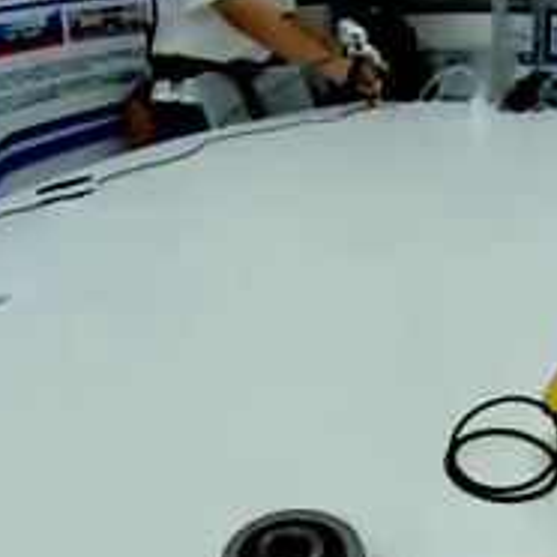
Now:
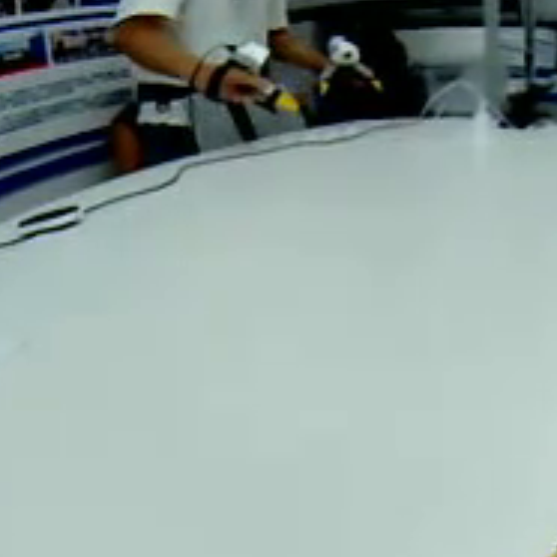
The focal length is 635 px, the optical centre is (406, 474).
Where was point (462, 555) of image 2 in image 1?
[376, 428]
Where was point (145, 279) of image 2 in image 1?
[151, 238]
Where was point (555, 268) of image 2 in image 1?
[512, 230]
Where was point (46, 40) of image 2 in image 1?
[63, 18]
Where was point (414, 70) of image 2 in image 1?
[425, 54]
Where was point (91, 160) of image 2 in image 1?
[104, 135]
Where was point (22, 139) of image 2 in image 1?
[39, 113]
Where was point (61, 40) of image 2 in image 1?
[78, 18]
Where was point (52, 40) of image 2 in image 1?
[69, 18]
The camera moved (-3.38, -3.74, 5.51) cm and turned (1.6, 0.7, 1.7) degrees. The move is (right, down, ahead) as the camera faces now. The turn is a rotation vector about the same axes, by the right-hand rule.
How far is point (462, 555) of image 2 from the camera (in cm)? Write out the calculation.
Match in image 1: (376, 428)
Lens distortion: small
With the camera's turn undone = (376, 428) rotated by (-1.6, -0.7, -1.7) degrees = (367, 447)
Parallax in y = 447 - 555 = -108 px
Pixels from centre = 447 - 474 = -27 px
Depth = (focal length · move down - pixels from centre · move ahead) / parallax = (635 · (-3.74) - (-27) · 5.51) / (-108) = (-2374.9 - (-148.77)) / (-108) = -2226.13 / (-108) = 20.6 cm
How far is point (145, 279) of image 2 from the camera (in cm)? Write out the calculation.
Match in image 1: (151, 238)
Lens distortion: too large to triangulate
Estimated depth ≈ 46.5 cm
